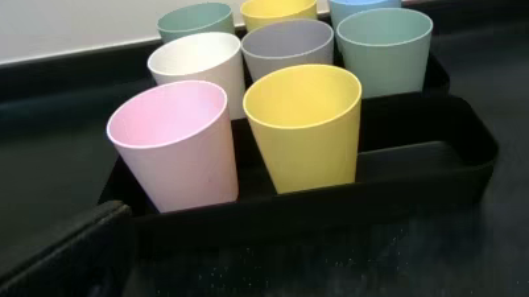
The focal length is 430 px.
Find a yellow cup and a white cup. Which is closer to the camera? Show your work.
Yellow cup: at (302, 100), depth ~ 29.1 cm
White cup: at (199, 57), depth ~ 35.7 cm
Comparison: 29.1 < 35.7
Closer: yellow cup
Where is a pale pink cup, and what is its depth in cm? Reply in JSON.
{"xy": [197, 182], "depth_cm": 26.1}
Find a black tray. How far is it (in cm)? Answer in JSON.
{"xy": [428, 147], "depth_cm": 33.6}
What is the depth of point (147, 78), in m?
0.48
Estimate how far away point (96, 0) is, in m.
0.44
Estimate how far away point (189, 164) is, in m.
0.25
